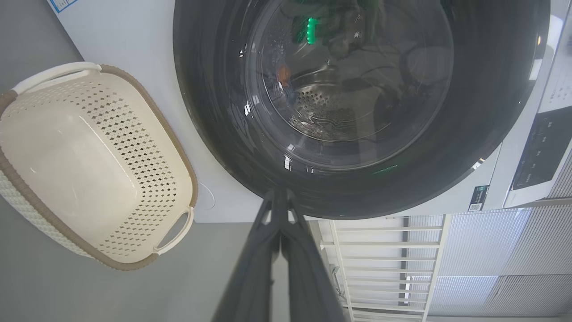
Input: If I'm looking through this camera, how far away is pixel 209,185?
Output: 47.5 cm.
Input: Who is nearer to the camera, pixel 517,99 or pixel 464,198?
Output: Pixel 517,99.
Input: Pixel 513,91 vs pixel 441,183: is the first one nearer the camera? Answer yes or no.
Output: Yes.
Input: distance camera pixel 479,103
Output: 25.5 cm.
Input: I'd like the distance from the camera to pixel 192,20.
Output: 26.4 cm.
